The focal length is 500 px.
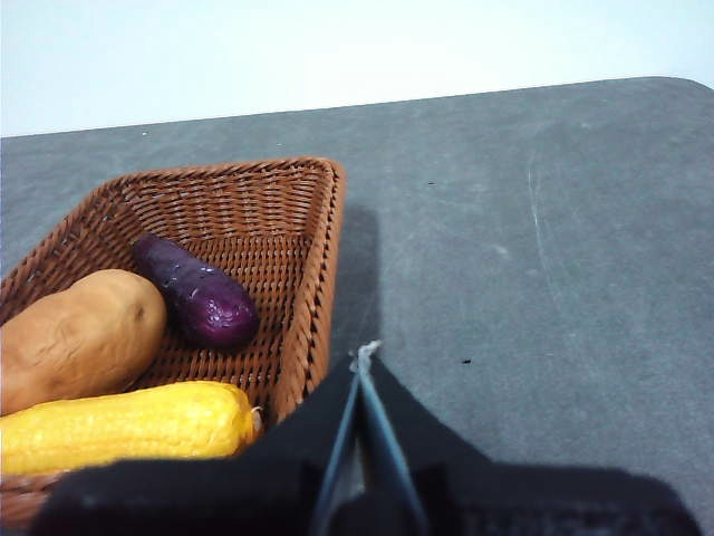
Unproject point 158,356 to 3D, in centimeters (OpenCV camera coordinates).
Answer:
(-12.2, 5.3, 29.8)

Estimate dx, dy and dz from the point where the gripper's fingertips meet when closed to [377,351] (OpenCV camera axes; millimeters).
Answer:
(7, 25, 170)

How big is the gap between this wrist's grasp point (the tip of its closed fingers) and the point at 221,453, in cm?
10.1

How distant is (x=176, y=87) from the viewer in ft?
2.313

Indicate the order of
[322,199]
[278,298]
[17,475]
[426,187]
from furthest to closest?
1. [426,187]
2. [322,199]
3. [278,298]
4. [17,475]

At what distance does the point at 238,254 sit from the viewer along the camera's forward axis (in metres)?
0.385

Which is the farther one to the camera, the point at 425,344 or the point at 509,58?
the point at 509,58

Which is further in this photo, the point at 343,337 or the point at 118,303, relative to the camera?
the point at 343,337

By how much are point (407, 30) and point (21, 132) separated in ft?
1.899

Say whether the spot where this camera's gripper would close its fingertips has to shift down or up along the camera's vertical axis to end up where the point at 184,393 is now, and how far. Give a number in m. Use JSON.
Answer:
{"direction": "down", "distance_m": 0.028}

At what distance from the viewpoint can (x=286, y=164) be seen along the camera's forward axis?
1.290 ft

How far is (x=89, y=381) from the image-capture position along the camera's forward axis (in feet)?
0.786

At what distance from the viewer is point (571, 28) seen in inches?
25.86

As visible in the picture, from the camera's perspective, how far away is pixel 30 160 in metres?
0.650

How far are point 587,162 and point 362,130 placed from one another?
26.9 cm

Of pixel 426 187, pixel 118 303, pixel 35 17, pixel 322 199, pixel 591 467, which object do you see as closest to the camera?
pixel 591 467

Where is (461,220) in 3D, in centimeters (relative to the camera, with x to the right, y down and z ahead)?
(8.0, -3.8, 42.2)

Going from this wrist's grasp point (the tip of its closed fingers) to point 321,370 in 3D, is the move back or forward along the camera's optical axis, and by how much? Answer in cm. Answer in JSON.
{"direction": "forward", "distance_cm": 7.8}

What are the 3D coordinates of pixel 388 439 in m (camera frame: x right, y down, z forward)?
(0.004, 0.030, 0.087)

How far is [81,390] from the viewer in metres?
0.238

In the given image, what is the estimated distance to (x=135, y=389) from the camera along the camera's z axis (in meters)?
0.280

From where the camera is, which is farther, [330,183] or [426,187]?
[426,187]

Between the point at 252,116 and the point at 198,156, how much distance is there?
0.145 metres

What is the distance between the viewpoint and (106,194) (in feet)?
1.263

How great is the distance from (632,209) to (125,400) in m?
0.385

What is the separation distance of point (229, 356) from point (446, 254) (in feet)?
0.584

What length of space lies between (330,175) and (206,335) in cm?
15.3
